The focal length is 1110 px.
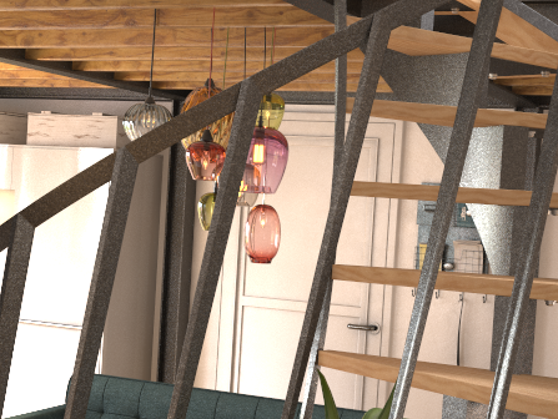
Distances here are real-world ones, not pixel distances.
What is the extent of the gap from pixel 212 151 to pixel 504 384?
219cm

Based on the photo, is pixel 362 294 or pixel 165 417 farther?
pixel 362 294

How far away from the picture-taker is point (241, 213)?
23.0 feet

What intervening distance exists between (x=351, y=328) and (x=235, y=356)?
0.85m

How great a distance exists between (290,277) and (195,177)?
2.88m

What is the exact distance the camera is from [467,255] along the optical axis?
20.8 feet

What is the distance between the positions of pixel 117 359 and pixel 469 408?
4.69 m

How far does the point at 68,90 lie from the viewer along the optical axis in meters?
7.53

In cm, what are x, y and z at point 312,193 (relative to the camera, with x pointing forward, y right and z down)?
(681, 21, -9)

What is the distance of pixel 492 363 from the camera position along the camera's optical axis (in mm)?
2710

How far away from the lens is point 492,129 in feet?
10.4

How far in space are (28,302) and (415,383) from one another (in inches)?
189

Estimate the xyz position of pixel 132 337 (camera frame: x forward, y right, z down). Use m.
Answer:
(7.08, -0.93, 0.82)

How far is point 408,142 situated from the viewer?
6560mm

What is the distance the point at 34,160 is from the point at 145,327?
4.19 ft

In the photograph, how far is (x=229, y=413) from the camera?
17.7 ft

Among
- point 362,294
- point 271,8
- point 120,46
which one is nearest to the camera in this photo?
point 271,8

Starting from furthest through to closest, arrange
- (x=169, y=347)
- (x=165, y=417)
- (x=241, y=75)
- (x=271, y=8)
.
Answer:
(x=169, y=347) → (x=241, y=75) → (x=165, y=417) → (x=271, y=8)

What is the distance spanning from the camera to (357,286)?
21.9 feet

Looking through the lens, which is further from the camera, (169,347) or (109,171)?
(169,347)

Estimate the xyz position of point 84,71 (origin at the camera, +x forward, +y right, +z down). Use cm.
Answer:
(613, -106, -75)

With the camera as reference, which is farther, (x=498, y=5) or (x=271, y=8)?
(x=271, y=8)

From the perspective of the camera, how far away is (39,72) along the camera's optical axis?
21.7 feet
